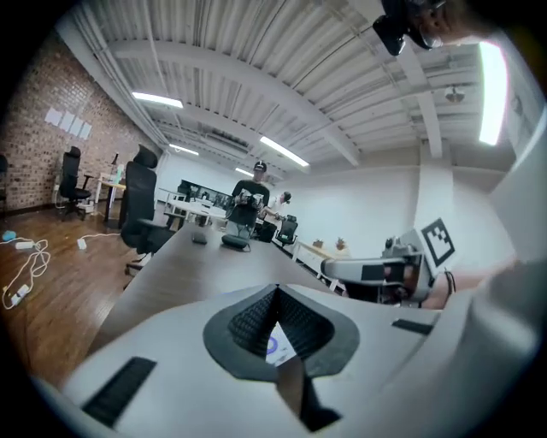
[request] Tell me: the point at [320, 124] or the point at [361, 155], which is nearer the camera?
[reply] the point at [320, 124]
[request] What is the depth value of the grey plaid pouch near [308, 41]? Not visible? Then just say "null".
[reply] null
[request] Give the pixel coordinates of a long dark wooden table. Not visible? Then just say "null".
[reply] [197, 274]
